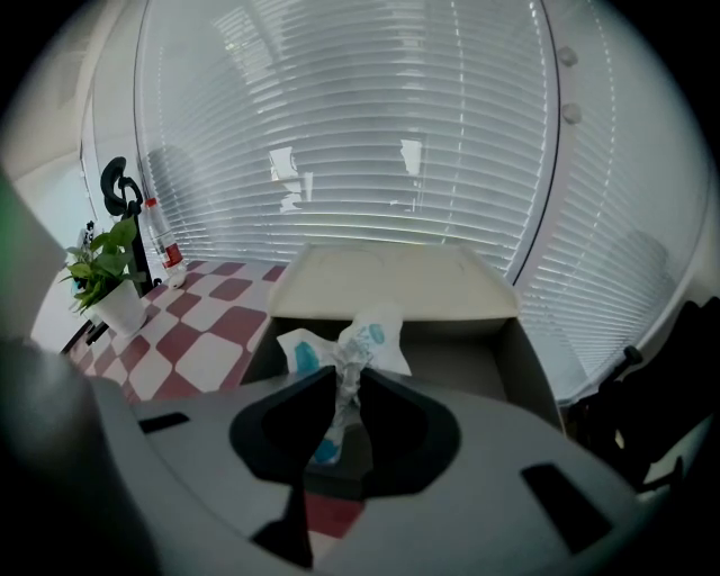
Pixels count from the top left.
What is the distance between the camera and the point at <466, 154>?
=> approximately 189 millimeters
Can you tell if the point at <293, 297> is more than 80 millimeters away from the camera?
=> yes
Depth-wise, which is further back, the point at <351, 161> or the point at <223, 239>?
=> the point at <223, 239>
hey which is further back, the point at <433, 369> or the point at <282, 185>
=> the point at <282, 185>
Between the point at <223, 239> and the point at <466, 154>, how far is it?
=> approximately 575 millimeters
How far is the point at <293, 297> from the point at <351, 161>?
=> approximately 236 millimeters
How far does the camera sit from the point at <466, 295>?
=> approximately 153 millimeters
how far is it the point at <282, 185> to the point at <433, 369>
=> approximately 381 millimeters
